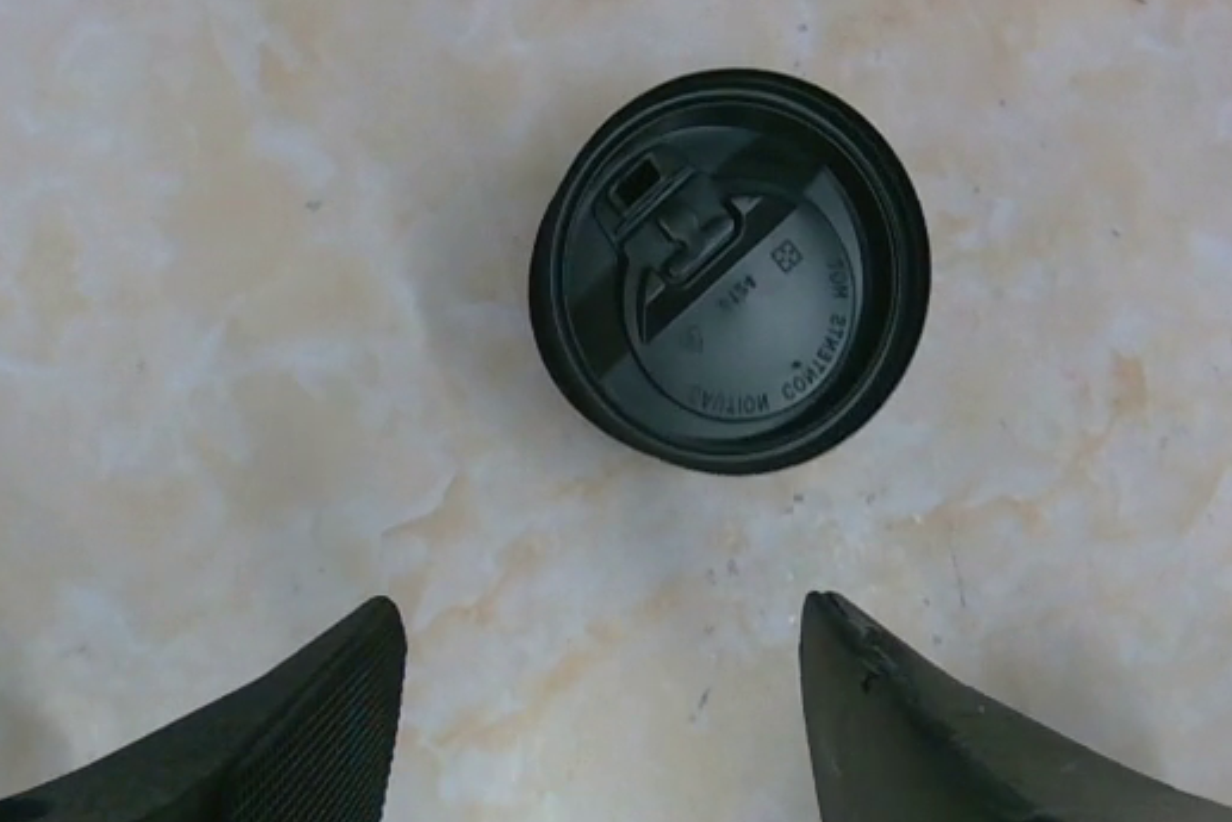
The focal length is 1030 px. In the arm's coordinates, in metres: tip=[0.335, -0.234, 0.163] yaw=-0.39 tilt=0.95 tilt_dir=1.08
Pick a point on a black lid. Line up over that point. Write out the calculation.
Black lid: at (728, 284)
Where the gripper would land: (524, 591)
Gap right in the image ~ 0.044 m
Gap up in the image ~ 0.077 m
Image right, in the arm's axes = (cos(yaw), sin(yaw)) = (cos(-0.39), sin(-0.39)) = (0.925, -0.380)
Image up, in the arm's axes = (-sin(yaw), cos(yaw)) = (0.380, 0.925)
Move = gap right * image right + gap up * image up = 0.044 * (0.925, -0.380) + 0.077 * (0.380, 0.925) = (0.070, 0.055) m
Target = tip + move = (0.335, -0.234) + (0.070, 0.055) = (0.405, -0.179) m
Distance to move = sqrt(0.070**2 + 0.055**2) = 0.089 m
Lined up to begin with (within 0.02 m)? 0.089 >= 0.02, so no
